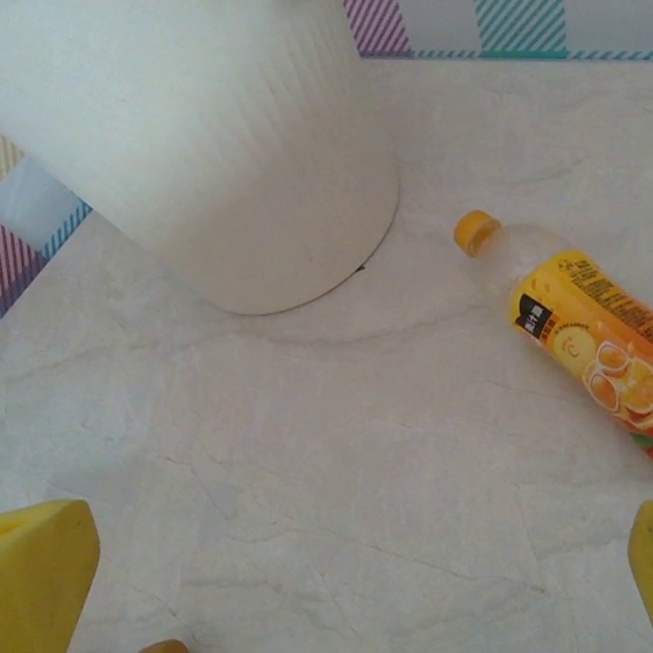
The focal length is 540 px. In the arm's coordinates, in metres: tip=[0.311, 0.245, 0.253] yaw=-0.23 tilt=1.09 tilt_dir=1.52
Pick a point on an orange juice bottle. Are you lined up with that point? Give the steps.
Orange juice bottle: at (621, 357)
Where the gripper would land if lowered straight down: (517, 637)
Gap right in the image ≈ 0.079 m
Gap up in the image ≈ 0.119 m
Image right, in the arm's axes = (cos(yaw), sin(yaw)) = (cos(-0.23), sin(-0.23)) = (0.974, -0.228)
Image up, in the arm's axes = (-sin(yaw), cos(yaw)) = (0.228, 0.974)
Move = gap right × image right + gap up × image up = 0.079 × (0.974, -0.228) + 0.119 × (0.228, 0.974) = (0.104, 0.098) m
Goal = tip + move = (0.311, 0.245) + (0.104, 0.098) = (0.415, 0.343) m
Length of the move = √(0.104² + 0.098²) = 0.143 m
Lined up (within 0.02 m)? 0.143 ≥ 0.02, so no
